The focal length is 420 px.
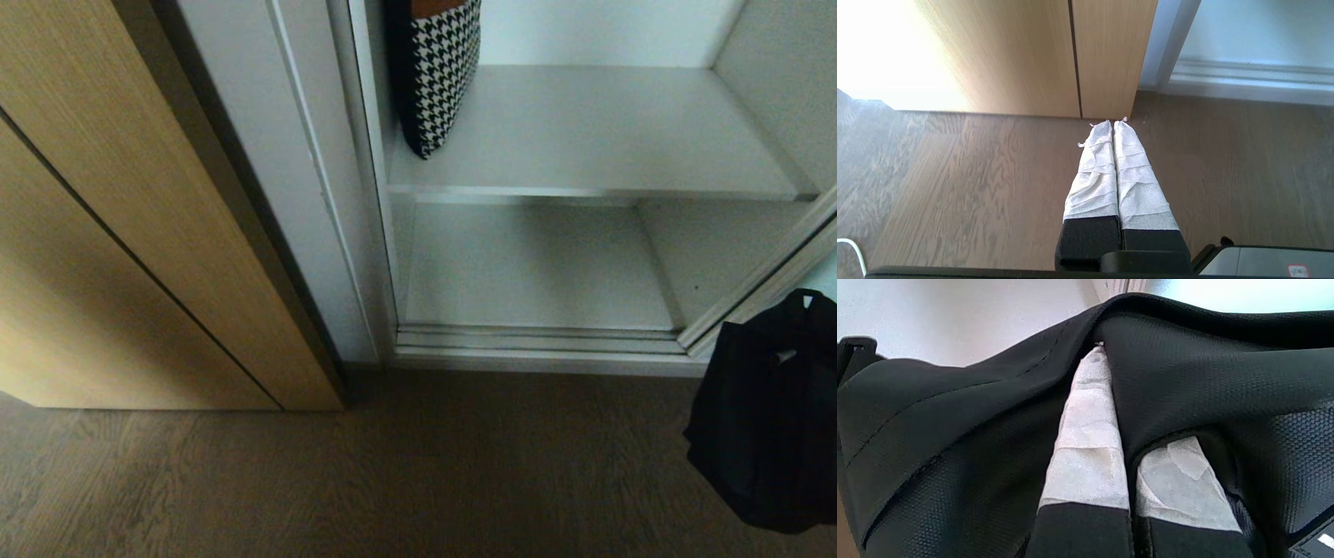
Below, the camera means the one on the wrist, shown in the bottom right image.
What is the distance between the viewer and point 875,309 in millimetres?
902

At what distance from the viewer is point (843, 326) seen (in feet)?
2.887

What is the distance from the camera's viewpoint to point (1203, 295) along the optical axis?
67.5 centimetres

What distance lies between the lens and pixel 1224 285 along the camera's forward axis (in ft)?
2.210

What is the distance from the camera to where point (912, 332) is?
0.881 m

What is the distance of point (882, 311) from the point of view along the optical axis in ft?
2.951

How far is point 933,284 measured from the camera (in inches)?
36.94

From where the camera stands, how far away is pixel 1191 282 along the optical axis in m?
0.638
